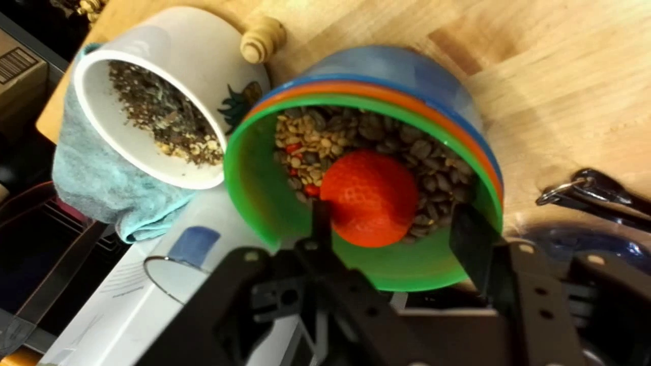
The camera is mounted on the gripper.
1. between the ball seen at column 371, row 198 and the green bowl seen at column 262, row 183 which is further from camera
The green bowl is further.
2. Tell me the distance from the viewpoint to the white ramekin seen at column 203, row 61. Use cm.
Approximately 16.7 centimetres.
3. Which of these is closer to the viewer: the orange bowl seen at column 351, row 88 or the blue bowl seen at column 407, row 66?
Closer: the orange bowl
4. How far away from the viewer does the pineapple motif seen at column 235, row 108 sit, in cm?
17.4 centimetres from the camera.
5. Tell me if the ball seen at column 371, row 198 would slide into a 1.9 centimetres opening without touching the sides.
no
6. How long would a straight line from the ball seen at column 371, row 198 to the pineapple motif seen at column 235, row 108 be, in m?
approx 0.077 metres
